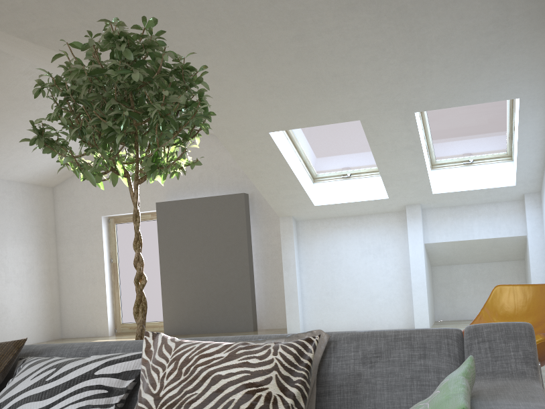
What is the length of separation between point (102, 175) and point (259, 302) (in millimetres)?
7467

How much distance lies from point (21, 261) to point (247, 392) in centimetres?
981

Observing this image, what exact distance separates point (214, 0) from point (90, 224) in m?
6.85

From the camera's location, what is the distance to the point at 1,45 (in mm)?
6779

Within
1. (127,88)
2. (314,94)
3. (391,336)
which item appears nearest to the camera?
(391,336)

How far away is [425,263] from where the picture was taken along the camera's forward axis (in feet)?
26.4

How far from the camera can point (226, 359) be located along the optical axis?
5.25ft

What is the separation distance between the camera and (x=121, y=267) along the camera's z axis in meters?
11.0

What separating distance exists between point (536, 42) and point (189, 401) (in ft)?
16.1

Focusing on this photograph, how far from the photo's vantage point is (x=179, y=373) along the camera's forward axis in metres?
1.61

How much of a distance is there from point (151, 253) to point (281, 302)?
8.73 ft

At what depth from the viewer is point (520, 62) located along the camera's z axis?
5.47 m

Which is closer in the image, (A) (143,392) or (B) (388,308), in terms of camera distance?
(A) (143,392)

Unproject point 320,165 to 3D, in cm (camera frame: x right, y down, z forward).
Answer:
(65, -52, 813)

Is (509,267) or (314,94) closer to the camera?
(314,94)

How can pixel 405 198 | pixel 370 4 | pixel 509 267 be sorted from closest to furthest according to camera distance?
1. pixel 370 4
2. pixel 405 198
3. pixel 509 267

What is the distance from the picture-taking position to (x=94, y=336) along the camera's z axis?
10.8 metres

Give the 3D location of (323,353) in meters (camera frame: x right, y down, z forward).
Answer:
(0.16, 0.47, 1.84)

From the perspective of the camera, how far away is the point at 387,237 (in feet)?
27.4

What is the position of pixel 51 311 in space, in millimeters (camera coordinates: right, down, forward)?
(-3949, 1927, 10889)

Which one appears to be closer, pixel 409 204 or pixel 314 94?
pixel 314 94

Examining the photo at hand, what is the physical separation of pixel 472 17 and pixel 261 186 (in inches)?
145

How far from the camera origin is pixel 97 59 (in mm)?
2453
